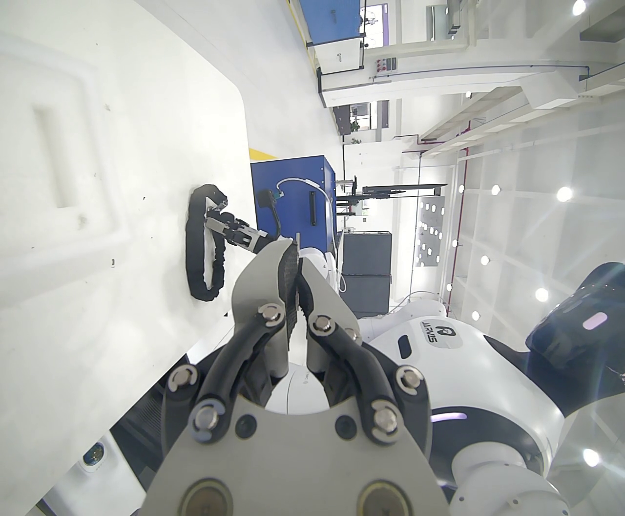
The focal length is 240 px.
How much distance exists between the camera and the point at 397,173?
6.93 m

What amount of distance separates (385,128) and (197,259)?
25.675 feet

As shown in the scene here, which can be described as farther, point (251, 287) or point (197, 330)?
point (197, 330)

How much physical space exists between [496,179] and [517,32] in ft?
9.23

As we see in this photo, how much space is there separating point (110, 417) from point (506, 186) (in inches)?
273.86

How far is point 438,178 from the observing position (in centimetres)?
685.1

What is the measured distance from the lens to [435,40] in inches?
159.39

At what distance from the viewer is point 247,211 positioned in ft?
2.38

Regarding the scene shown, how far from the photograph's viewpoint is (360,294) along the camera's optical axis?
4185 mm

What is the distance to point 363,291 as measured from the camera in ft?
13.66

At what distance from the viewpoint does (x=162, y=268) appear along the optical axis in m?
0.39

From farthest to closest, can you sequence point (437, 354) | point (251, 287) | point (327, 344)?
point (437, 354)
point (251, 287)
point (327, 344)

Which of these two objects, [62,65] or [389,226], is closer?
[62,65]

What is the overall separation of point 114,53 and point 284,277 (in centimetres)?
42.9

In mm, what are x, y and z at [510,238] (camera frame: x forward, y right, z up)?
(4750, 4516, 500)

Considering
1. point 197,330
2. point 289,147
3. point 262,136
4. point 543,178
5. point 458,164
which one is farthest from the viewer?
point 458,164

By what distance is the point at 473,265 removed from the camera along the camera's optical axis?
19.033 feet

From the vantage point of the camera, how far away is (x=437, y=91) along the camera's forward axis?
181.84 inches

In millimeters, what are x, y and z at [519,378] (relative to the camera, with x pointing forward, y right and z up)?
(342, 348, -184)

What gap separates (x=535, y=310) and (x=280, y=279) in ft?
19.73

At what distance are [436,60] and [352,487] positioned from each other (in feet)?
20.51

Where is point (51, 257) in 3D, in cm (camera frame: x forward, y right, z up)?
(23.4, -26.7, 0.5)
